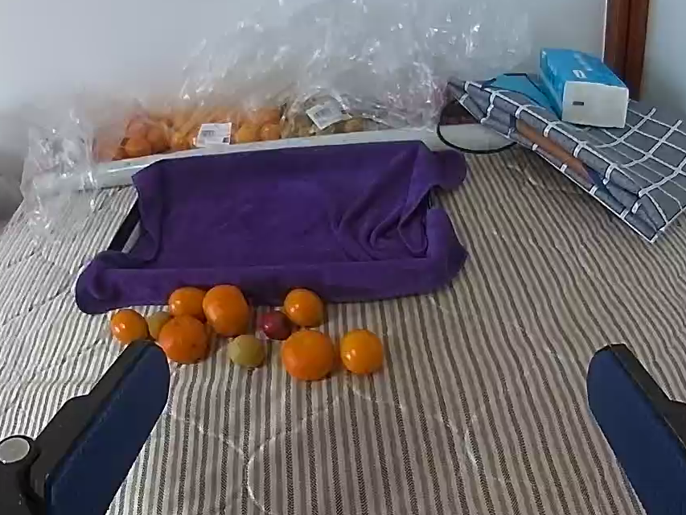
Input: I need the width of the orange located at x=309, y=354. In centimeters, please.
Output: 4.3
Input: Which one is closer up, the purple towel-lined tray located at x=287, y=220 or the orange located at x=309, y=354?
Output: orange
